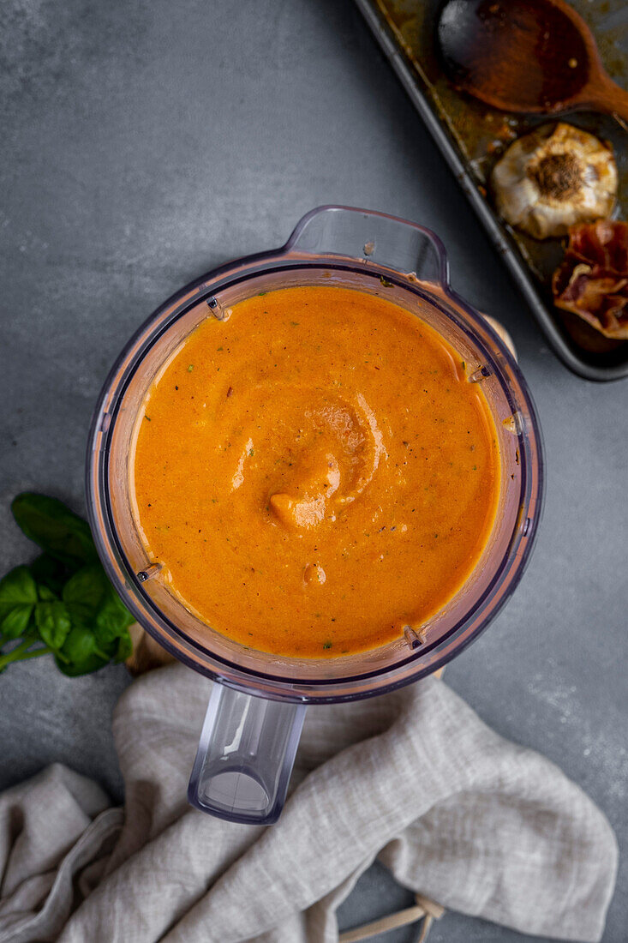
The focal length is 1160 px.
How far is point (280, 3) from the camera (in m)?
0.551
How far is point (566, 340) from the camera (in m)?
0.542
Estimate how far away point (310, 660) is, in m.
0.468
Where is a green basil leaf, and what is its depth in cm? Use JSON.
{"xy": [55, 528], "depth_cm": 53.1}
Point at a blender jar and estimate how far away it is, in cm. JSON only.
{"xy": [252, 673], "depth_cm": 45.7}
